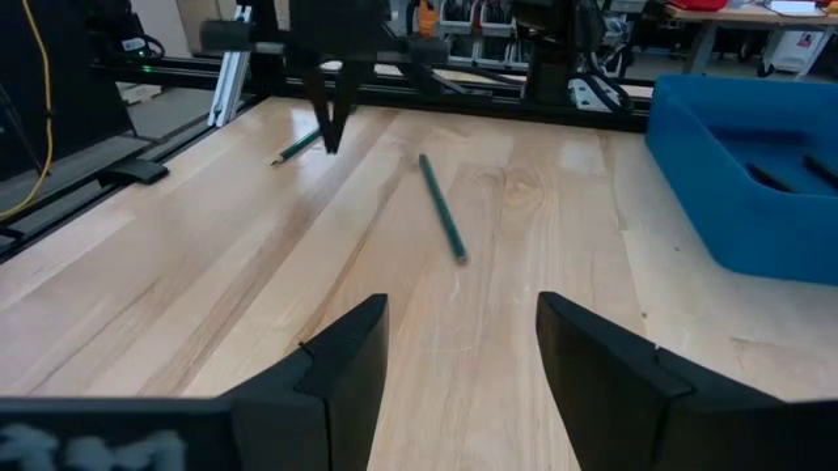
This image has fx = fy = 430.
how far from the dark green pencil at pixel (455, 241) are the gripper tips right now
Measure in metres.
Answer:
0.202
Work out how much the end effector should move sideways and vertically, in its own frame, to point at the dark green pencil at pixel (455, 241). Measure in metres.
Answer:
0.014 to the right / 0.055 down
